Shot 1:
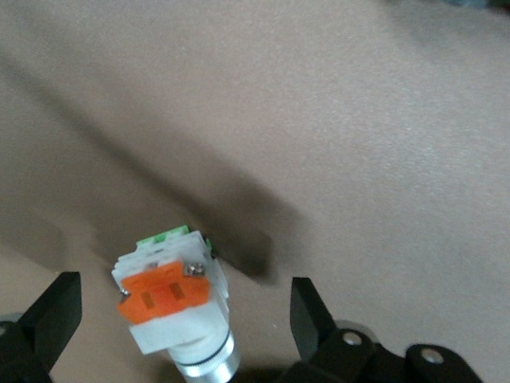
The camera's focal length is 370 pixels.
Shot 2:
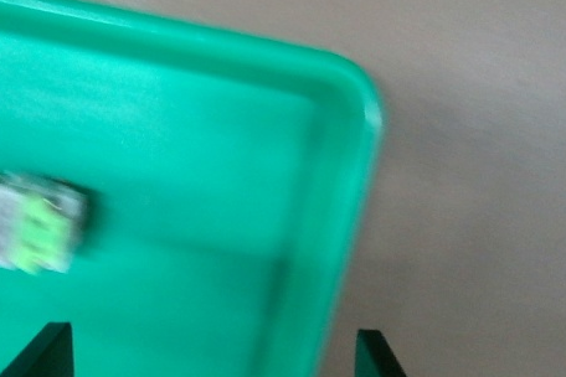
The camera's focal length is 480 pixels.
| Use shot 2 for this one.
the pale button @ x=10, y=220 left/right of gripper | Left. |
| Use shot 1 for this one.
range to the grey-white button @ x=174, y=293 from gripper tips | 4 cm. |
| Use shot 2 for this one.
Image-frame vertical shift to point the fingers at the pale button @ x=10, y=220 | Up. |
